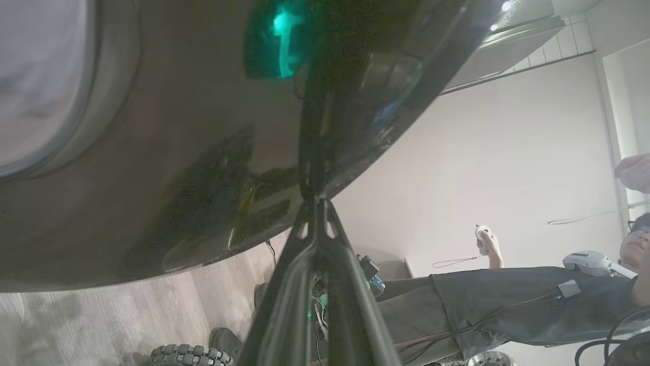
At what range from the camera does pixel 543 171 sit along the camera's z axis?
1621 millimetres

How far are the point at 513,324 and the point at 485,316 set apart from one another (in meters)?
0.10

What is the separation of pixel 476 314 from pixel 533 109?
149.7cm

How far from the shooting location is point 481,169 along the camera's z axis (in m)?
1.67

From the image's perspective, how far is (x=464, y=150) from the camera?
5.479 ft

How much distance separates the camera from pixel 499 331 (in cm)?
83.6

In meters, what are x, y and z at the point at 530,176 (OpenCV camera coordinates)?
(1.394, 0.006, 1.633)

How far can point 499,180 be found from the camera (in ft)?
5.49

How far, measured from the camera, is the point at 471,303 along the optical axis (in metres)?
0.87

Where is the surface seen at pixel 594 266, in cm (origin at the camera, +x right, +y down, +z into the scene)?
(101.8, 34.3, 87.4)

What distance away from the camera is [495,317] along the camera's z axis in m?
0.84

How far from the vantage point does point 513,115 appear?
5.456ft

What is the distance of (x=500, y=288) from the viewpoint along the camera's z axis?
883mm

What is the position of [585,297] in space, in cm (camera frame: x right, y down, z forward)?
(92.8, 43.3, 82.4)
